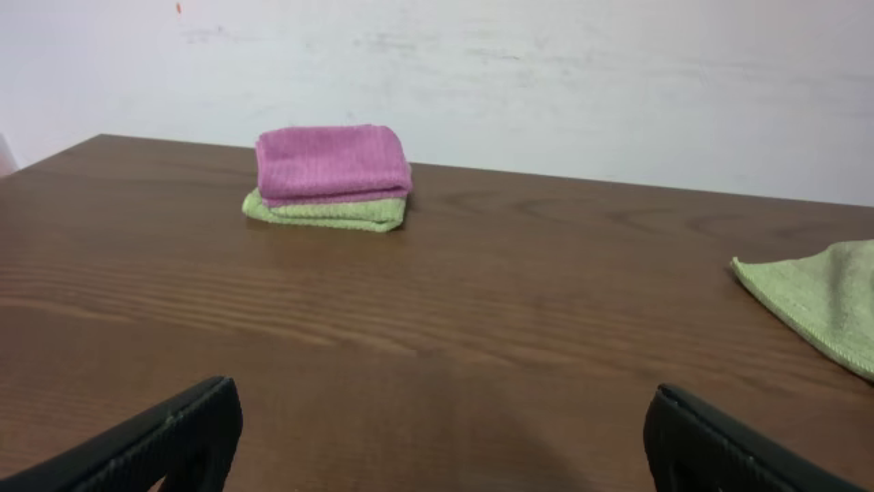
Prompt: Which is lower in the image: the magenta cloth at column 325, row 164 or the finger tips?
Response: The finger tips

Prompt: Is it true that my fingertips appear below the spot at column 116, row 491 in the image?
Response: No

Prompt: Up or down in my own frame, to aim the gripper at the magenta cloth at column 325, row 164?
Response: Down

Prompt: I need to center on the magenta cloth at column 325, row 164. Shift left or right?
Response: Left

